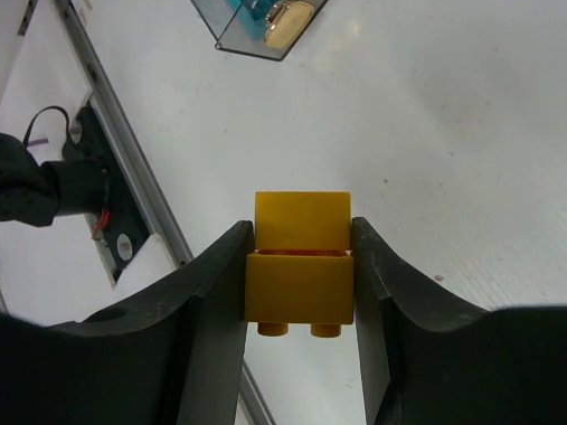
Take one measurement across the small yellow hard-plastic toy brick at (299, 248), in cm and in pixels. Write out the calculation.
True span ≈ 4.2 cm
Edges: (299, 191), (299, 323)
Span in the image = 323 − 191 = 132 px
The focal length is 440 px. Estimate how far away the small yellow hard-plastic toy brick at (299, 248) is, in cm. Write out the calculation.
Distance from the camera = focal length × true span ÷ span in the image = 440 × 4.2 ÷ 132 = 14.0 cm
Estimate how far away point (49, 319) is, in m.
0.651
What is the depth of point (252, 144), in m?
0.372
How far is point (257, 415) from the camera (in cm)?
38.2
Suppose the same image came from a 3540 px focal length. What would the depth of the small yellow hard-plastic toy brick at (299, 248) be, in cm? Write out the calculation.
Distance from the camera = focal length × true span ÷ span in the image = 3540 × 4.2 ÷ 132 = 112.6 cm
